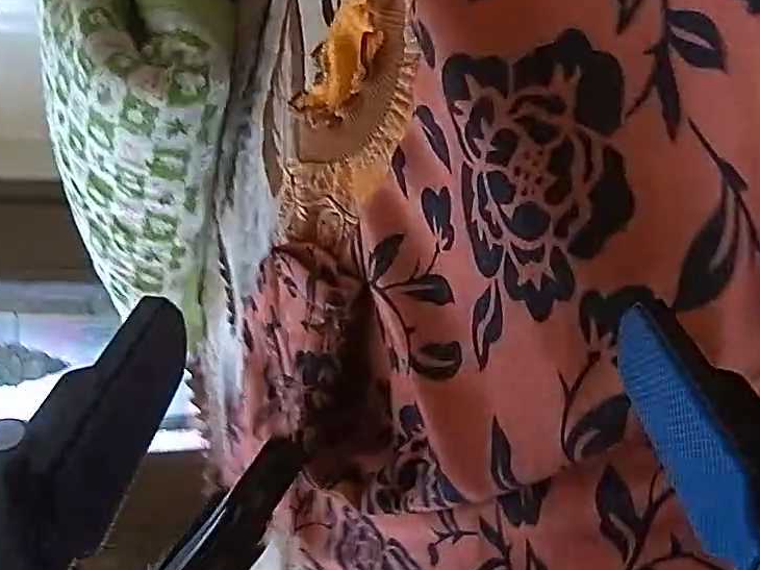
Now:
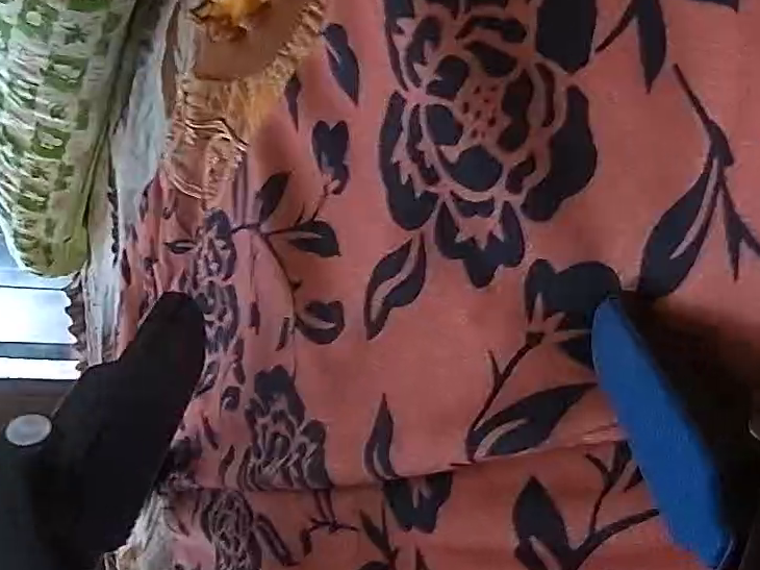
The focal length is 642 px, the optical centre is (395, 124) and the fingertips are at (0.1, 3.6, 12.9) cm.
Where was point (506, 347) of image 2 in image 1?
[571, 367]
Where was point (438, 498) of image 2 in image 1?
[540, 495]
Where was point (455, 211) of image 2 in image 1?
[515, 258]
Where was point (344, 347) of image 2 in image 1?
[462, 379]
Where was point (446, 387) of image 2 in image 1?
[537, 404]
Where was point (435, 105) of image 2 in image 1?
[493, 171]
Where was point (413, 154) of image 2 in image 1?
[483, 214]
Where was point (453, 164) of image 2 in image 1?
[510, 219]
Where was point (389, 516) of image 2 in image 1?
[502, 517]
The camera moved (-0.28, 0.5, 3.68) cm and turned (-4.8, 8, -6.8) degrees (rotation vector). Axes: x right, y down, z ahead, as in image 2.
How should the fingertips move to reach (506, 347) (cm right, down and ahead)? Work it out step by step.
Match in image 1: (571, 367)
Lens distortion: too large to triangulate
Depth ≈ 13.0 cm
Right of the camera ≈ 2.4 cm
Down from the camera ≈ 4.8 cm
From the fingertips = (right, down, depth) - fingertips = (2.4, 4.8, 13.0) - (0.1, 3.6, 12.9) = (2.3, 1.2, 0.1) cm
Between the fingers? maybe
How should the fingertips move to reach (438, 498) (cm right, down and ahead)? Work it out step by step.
Match in image 1: (540, 495)
Lens distortion: too large to triangulate
Depth ≈ 14.7 cm
Right of the camera ≈ 1.1 cm
Down from the camera ≈ 9.8 cm
From the fingertips = (right, down, depth) - fingertips = (1.1, 9.8, 14.7) - (0.1, 3.6, 12.9) = (1.0, 6.2, 1.8) cm
Between the fingers? no
